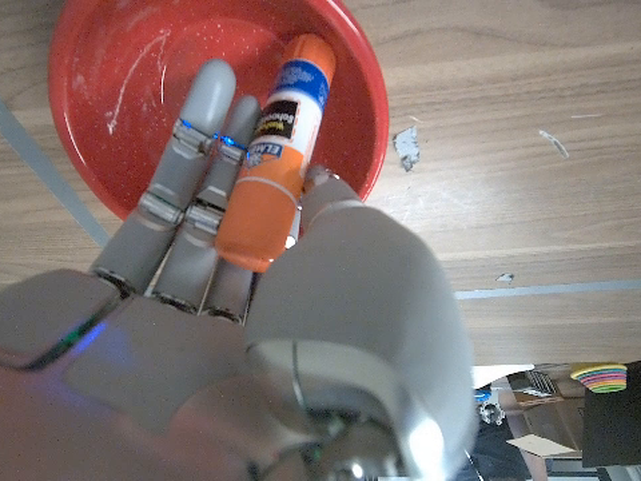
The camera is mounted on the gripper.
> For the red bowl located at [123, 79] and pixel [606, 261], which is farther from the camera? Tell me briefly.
Pixel [606, 261].
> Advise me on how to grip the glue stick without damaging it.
Hold it gently around the middle of its barrel, without squeezing hard or pulling off the cap.
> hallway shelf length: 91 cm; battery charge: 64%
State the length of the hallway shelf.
91 cm
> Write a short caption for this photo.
Robot hand holding a glue stick over a bowl
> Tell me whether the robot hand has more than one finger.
Yes, the robot hand has several fingers.
